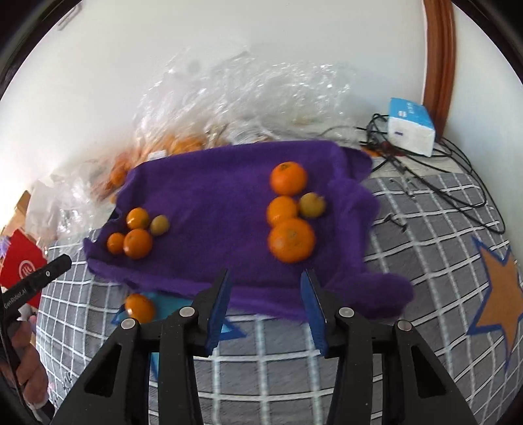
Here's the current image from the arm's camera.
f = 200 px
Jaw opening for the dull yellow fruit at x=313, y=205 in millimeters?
I'd estimate 29 mm.
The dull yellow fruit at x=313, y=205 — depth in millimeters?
Looks like 203 mm.
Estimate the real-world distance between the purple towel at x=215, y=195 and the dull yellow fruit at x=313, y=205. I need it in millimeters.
I'd say 134 mm.
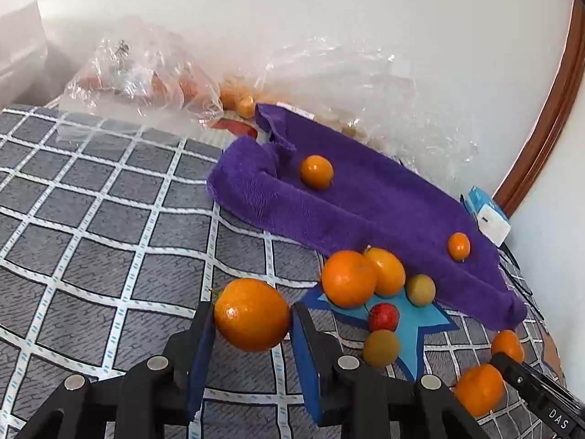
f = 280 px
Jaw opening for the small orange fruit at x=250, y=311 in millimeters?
I'd estimate 31 mm.
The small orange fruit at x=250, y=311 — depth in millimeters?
Looks like 104 mm.
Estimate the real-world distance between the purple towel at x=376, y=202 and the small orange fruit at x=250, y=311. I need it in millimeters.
I'd say 259 mm.
